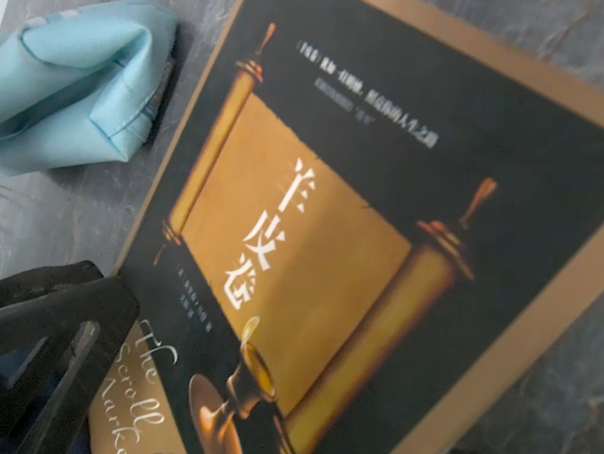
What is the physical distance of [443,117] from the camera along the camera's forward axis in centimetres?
9.3

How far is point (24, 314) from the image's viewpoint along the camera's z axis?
12.1 cm

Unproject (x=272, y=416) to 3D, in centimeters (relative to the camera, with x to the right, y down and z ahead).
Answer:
(-0.8, 5.1, 11.3)

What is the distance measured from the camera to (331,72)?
0.382 ft

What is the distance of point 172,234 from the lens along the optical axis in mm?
160

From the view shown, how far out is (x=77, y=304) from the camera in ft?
0.43

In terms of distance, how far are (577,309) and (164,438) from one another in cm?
13.7

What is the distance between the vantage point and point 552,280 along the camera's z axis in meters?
0.07

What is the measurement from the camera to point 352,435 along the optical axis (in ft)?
0.31

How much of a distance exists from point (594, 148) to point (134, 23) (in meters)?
0.16

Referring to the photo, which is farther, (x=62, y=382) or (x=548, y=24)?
(x=62, y=382)

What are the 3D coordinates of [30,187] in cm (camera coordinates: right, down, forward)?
(-20.8, -2.8, 31.3)

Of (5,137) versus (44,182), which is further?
(44,182)

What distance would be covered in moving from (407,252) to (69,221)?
0.789 ft

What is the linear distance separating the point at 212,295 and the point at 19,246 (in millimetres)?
257

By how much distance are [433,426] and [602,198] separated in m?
0.05

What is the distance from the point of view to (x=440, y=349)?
3.33 inches

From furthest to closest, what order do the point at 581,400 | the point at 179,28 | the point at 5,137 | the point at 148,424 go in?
the point at 5,137, the point at 179,28, the point at 148,424, the point at 581,400

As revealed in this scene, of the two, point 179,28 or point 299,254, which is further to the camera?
point 179,28

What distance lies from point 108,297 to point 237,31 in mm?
98

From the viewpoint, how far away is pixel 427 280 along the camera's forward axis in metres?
0.09

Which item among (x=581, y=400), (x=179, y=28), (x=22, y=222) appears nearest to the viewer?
(x=581, y=400)

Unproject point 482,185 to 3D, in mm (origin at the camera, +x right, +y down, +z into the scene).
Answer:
(38, -8, 85)
